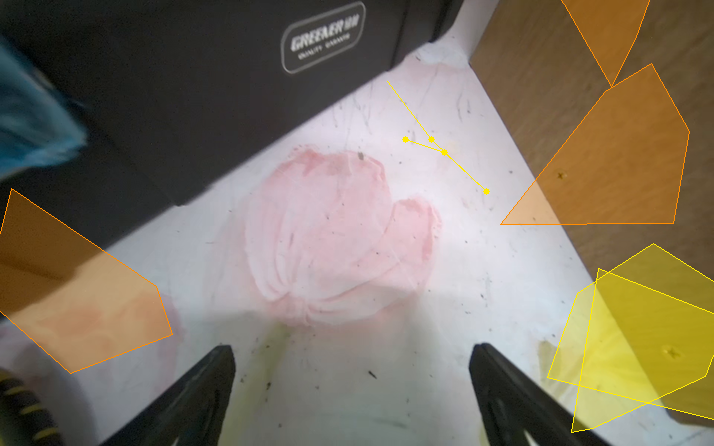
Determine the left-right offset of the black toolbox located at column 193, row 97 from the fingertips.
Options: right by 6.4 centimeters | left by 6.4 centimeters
left by 6.4 centimeters

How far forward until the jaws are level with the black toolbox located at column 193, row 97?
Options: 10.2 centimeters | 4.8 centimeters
4.8 centimeters

